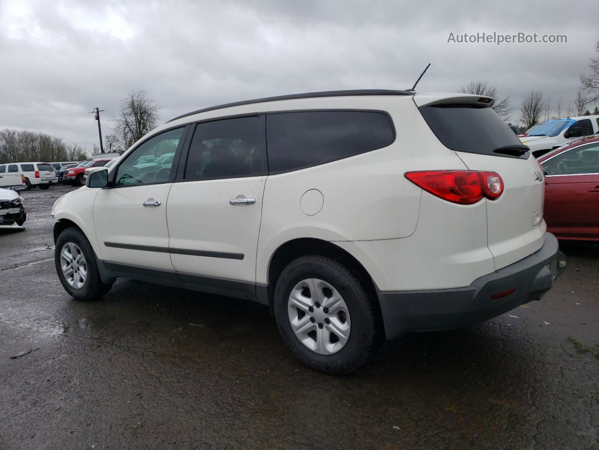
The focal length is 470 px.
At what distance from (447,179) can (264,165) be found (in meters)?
1.32

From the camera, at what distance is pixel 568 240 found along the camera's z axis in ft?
19.4

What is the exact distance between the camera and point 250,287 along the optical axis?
339 cm

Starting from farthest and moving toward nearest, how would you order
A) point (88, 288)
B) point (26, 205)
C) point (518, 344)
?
point (26, 205) > point (88, 288) > point (518, 344)

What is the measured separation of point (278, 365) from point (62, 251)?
3042 mm

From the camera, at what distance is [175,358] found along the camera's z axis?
3.45 m

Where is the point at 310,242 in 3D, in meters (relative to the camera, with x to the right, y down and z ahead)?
(0.08, 0.11, 3.06)

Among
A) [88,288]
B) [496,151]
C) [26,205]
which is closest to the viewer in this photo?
[496,151]

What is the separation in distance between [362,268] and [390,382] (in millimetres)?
772

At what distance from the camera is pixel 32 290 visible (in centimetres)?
548

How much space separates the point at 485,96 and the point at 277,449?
8.36ft

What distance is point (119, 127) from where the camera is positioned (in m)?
58.5

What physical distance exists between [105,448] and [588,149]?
634 centimetres

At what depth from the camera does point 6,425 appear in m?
2.67

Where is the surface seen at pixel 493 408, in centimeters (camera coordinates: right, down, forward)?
(110, 104, 266)

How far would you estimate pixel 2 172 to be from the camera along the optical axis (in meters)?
30.3

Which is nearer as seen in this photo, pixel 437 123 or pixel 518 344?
pixel 437 123

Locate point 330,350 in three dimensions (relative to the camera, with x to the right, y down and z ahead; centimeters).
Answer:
(20, 81, 302)

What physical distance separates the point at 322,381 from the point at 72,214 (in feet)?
10.6

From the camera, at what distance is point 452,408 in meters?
2.68

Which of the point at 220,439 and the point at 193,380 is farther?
the point at 193,380

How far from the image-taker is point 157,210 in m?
3.94
